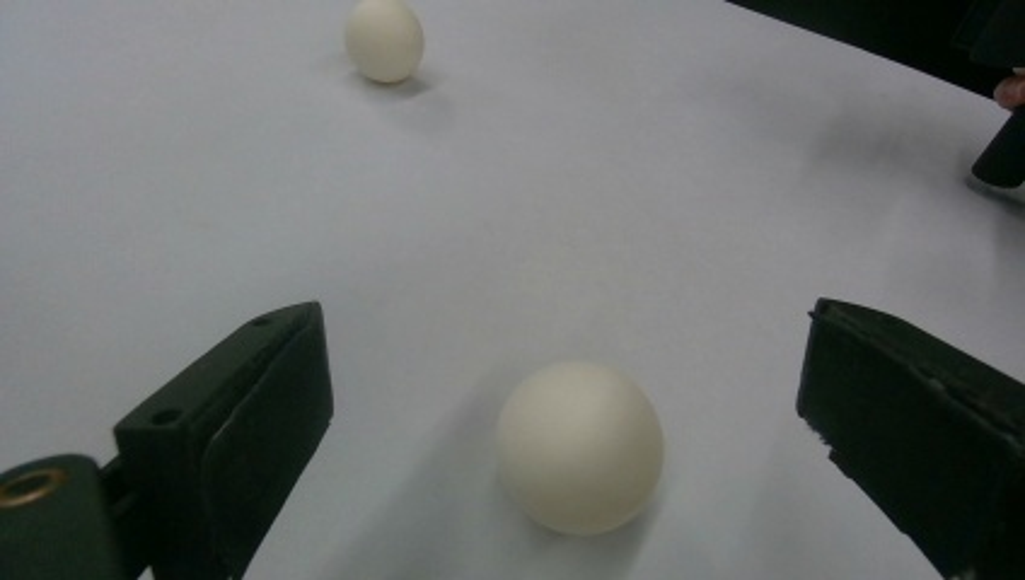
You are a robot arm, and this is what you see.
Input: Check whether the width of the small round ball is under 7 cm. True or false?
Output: true
